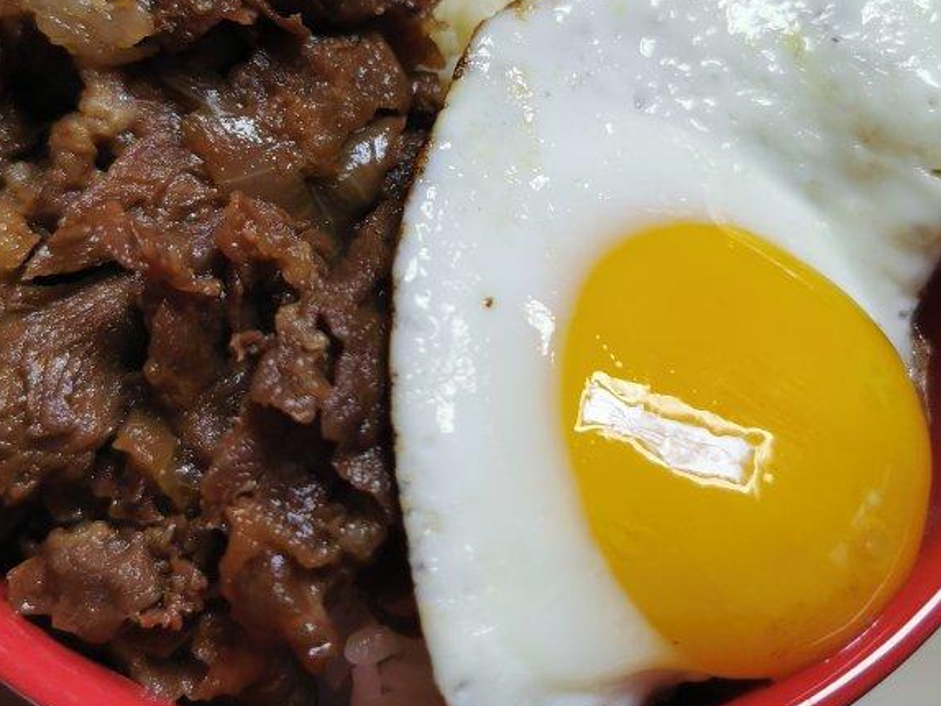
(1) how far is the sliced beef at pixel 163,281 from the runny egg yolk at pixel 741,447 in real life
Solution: around 5.6 centimeters
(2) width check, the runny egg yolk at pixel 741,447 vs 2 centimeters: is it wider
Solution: yes
